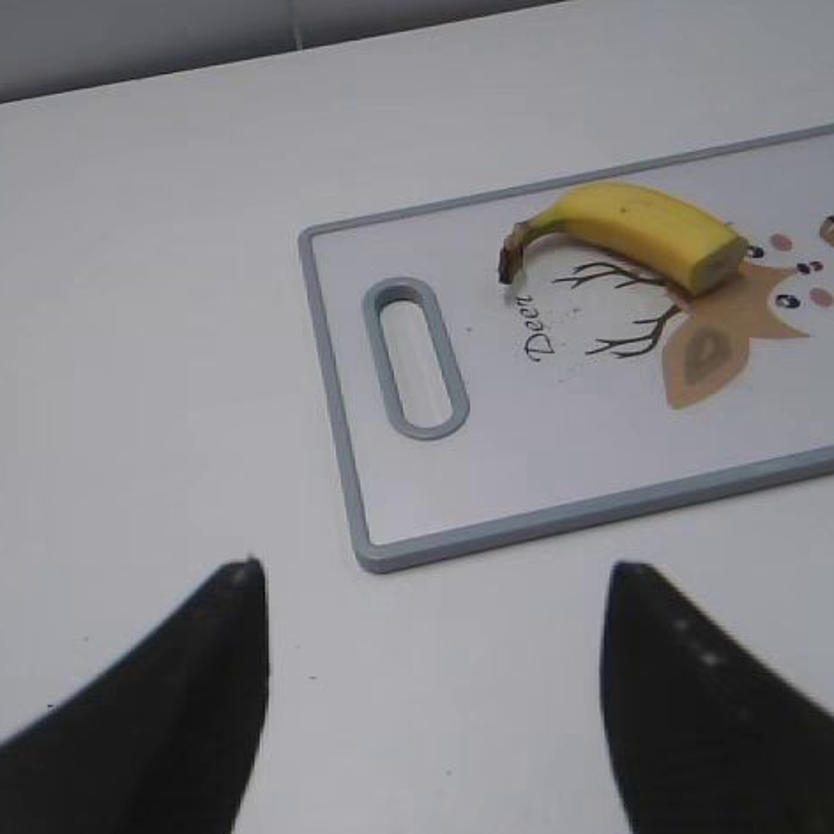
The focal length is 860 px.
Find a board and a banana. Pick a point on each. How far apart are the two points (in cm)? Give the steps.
Board: pixel (568, 423), depth ≈ 40.9 cm
Banana: pixel (638, 223), depth ≈ 45.3 cm
Difference in the image plane ≈ 11.2 cm
Depth difference = 45.3 - 40.9 = 4.4 cm
Straight-line distance = √(difference in the image plane² + depth difference²) = √(11.2² + 4.4²) = 12.0 cm
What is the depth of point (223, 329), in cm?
47.3
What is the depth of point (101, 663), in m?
0.36
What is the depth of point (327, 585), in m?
0.37
